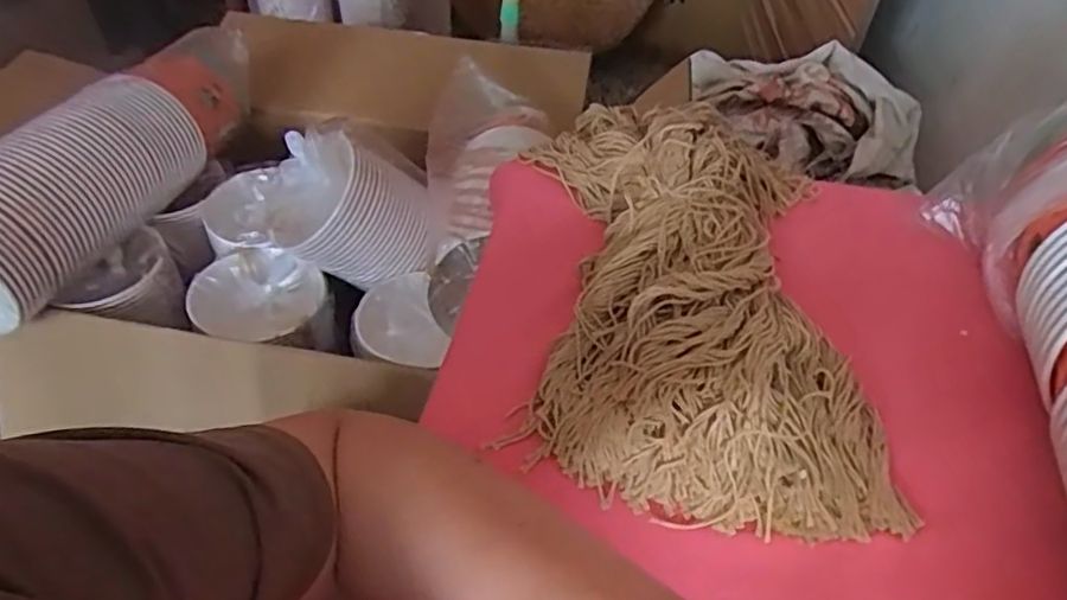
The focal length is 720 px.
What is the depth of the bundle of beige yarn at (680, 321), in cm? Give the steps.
Opposite edges: (705, 103), (705, 526)
Real span ≈ 28.6 cm
Span in the image = 526 − 103 = 423 px
Distance = focal length × real span / span in the image = 720 × 28.6 / 423 = 48.7 cm
